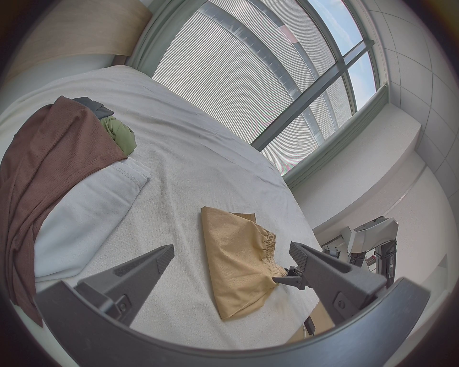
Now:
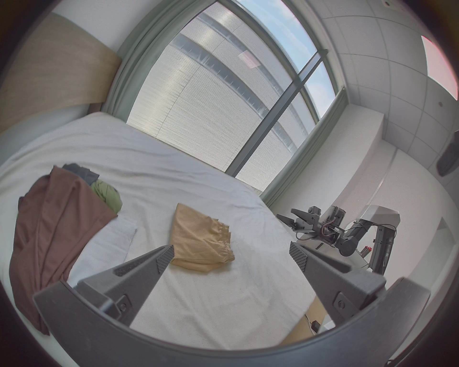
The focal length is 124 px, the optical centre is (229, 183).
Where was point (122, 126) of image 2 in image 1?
[146, 80]
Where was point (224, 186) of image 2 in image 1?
[250, 156]
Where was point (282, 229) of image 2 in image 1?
[302, 215]
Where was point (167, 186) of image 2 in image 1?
[192, 140]
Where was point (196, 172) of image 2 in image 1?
[223, 136]
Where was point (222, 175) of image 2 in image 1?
[248, 146]
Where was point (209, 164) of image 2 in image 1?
[235, 133]
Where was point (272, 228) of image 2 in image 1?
[294, 211]
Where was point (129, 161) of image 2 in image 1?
[152, 109]
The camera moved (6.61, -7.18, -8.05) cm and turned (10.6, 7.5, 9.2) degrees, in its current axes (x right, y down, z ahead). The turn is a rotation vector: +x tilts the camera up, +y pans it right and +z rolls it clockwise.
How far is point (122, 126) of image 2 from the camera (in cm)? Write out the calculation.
Match in image 1: (146, 80)
Lens distortion: too large to triangulate
Estimated depth ≈ 73.6 cm
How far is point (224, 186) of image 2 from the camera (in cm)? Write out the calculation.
Match in image 1: (250, 156)
Lens distortion: small
Without the rotation = (250, 156) rotated by (-10.6, -7.5, -9.2) degrees = (231, 178)
Shift in y = 178 - 186 = -8 px, too small to triangulate
Estimated depth ≈ 112.5 cm
